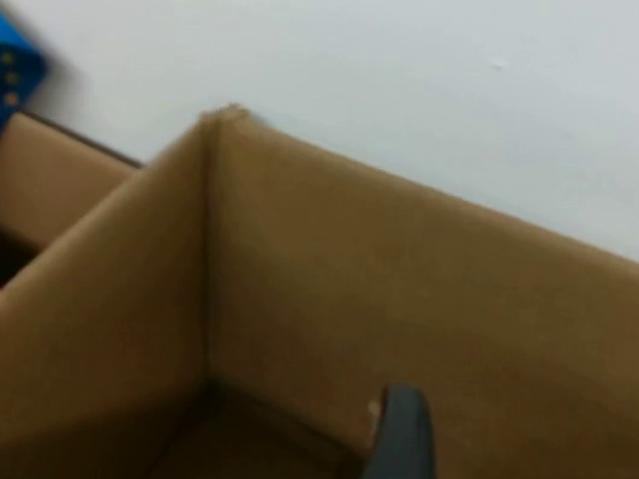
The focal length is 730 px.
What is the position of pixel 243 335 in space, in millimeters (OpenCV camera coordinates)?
(-36, 45, 342)

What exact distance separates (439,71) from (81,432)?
0.19 metres

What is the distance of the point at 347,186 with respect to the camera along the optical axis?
0.868ft

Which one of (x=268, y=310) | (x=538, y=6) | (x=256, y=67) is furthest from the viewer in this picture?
(x=268, y=310)

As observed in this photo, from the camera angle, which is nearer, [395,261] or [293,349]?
[395,261]

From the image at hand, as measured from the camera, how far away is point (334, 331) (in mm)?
309

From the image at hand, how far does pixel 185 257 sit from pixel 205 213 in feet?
0.07

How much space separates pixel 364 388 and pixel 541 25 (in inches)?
6.86

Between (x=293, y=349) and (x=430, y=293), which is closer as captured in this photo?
(x=430, y=293)

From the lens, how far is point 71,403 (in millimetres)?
264

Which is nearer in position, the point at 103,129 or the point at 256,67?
the point at 256,67

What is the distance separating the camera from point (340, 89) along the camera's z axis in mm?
257

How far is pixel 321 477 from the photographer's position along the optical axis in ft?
1.19

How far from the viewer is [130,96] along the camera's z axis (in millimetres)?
308

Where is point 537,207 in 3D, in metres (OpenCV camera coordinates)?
(0.075, -0.011, 0.250)

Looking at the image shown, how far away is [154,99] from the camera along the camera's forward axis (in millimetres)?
302

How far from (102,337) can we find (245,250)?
0.07 meters

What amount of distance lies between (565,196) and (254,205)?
11.7 cm

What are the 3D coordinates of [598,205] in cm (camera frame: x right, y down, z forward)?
(9.2, -1.1, 24.0)

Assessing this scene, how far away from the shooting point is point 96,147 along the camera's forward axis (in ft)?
1.06

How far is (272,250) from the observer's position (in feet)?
0.98

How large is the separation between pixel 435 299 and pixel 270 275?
7.4 cm

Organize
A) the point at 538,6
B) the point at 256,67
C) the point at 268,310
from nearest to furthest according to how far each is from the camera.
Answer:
1. the point at 538,6
2. the point at 256,67
3. the point at 268,310
